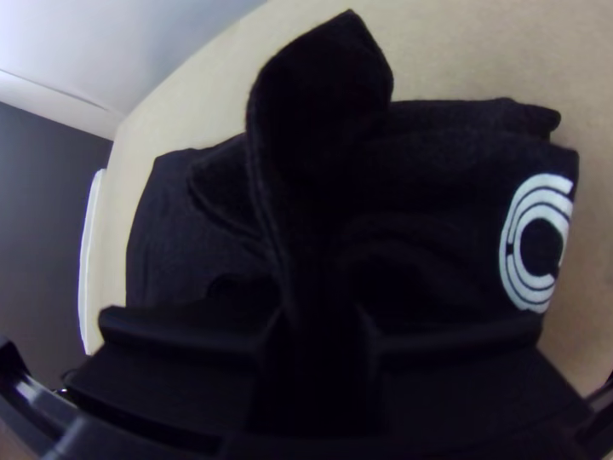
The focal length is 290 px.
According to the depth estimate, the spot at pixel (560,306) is 7 centimetres from the camera.
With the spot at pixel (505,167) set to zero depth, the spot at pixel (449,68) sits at 3 centimetres.
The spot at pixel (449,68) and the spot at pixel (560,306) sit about 11 centimetres from each other.
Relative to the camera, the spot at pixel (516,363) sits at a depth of 3 centimetres.
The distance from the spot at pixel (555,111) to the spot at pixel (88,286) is 91 centimetres.
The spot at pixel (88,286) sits 63 centimetres from the camera.
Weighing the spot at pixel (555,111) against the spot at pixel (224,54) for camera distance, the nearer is the spot at pixel (555,111).
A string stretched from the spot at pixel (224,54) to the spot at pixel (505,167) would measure 28 centimetres.
